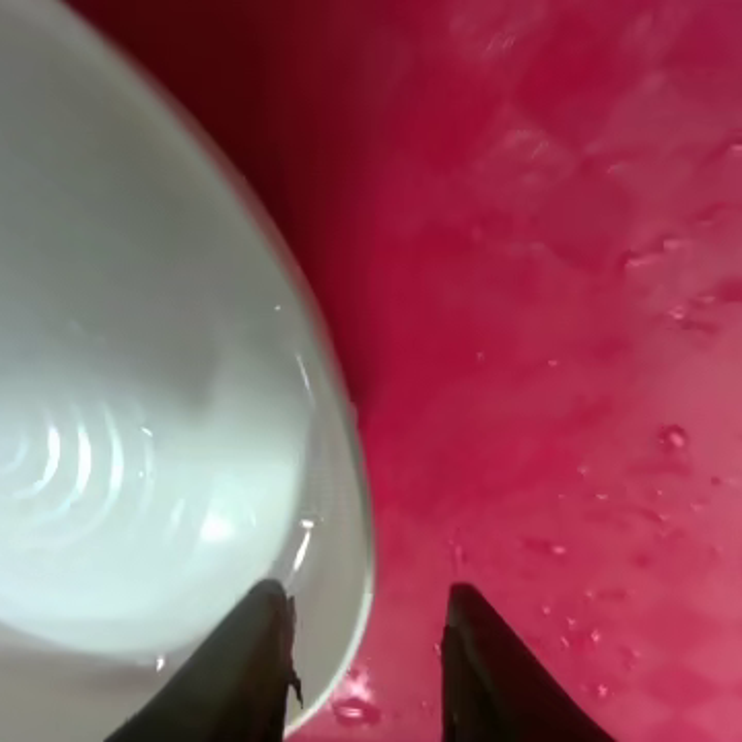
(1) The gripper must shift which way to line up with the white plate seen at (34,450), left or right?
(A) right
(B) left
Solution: B
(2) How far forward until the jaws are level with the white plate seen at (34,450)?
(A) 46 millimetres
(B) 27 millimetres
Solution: A
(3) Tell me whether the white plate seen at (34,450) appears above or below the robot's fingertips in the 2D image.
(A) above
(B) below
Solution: A
